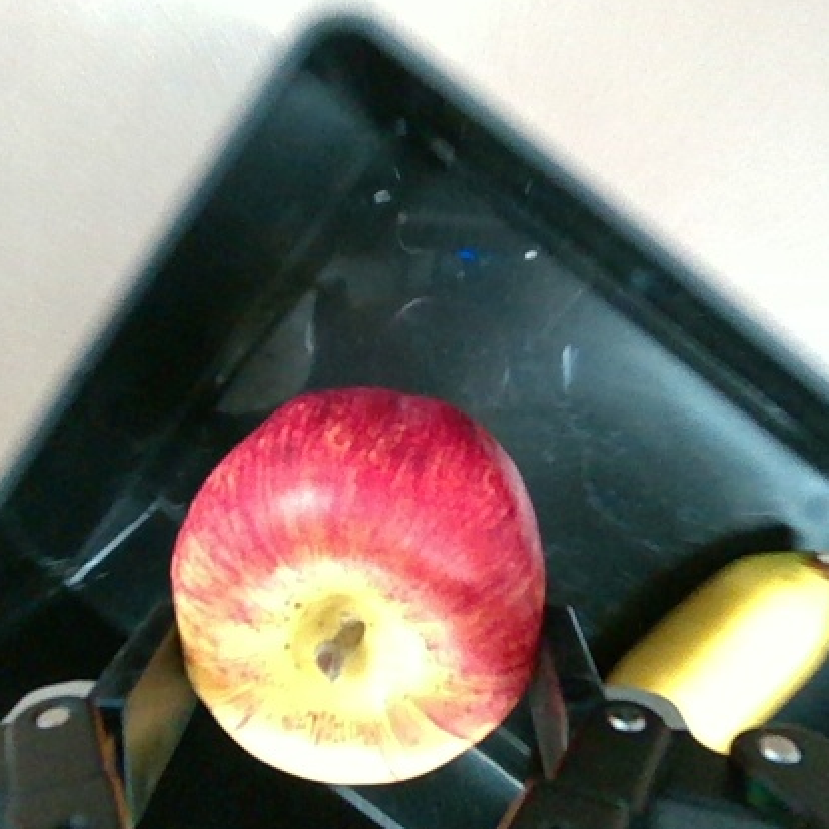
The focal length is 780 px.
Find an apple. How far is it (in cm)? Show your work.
Pixel: (361, 583)
Edge pixels: (358, 389), (358, 783)
Size in the image = 783 − 389 = 394 px
Physical size ≈ 7.2 cm
Distance from the camera = focal length × physical size / size in the image = 780 × 7.2 / 394 = 14.3 cm
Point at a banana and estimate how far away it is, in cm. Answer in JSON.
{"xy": [731, 653], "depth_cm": 24.1}
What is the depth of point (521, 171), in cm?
19.1
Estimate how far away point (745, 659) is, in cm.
23.9
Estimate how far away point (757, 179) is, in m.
0.253
